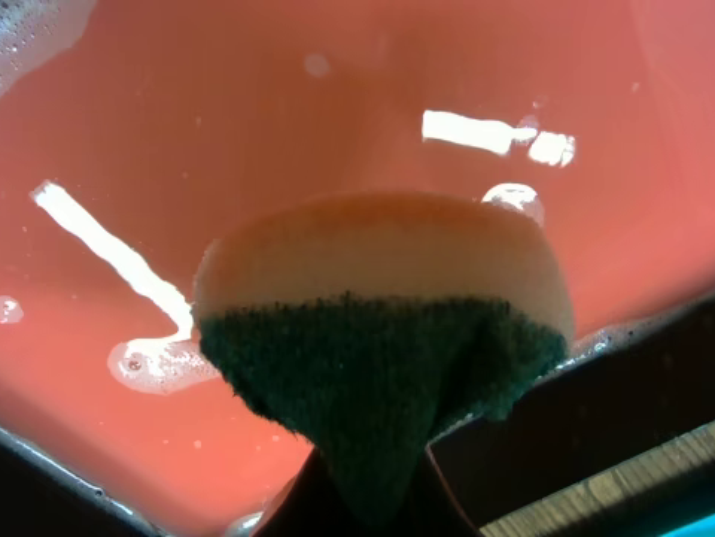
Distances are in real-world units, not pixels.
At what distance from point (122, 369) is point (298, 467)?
2.87 inches

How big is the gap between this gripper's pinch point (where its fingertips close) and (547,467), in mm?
81

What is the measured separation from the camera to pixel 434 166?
12.7cm

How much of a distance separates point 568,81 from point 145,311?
0.434ft

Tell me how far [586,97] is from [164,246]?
118 millimetres

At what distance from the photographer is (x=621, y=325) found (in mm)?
154

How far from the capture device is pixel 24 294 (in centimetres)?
14.1

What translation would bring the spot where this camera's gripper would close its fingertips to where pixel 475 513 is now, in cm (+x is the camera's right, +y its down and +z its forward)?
(3.6, 4.3, 5.5)

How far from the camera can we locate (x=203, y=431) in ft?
0.561

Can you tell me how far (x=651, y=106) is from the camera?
12.0 centimetres

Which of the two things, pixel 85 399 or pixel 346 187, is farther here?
pixel 85 399

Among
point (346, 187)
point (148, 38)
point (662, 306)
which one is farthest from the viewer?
point (662, 306)

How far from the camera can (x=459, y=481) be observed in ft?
0.525

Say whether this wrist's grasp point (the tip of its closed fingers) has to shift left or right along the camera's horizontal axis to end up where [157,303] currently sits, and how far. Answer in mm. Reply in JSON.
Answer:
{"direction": "left", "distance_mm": 61}

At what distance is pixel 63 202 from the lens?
0.128 m

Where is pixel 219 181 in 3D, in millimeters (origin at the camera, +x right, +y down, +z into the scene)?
(-36, -23, 127)

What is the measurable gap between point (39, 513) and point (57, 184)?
0.378 ft

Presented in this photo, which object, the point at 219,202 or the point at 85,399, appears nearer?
the point at 219,202

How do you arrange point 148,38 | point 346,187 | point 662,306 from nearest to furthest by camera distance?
point 148,38 < point 346,187 < point 662,306

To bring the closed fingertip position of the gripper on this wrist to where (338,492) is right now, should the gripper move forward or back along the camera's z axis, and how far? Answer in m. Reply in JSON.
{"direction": "back", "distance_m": 0.032}

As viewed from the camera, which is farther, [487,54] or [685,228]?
[685,228]

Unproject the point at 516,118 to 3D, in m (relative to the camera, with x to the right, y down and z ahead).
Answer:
(0.040, -0.038, 0.121)

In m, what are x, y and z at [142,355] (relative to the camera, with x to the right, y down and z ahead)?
(-0.068, 0.027, 0.154)

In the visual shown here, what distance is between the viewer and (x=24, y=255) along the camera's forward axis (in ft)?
0.441

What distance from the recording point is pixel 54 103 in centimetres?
11.5

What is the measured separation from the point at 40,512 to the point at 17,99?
0.442 ft

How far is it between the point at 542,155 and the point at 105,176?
0.373ft
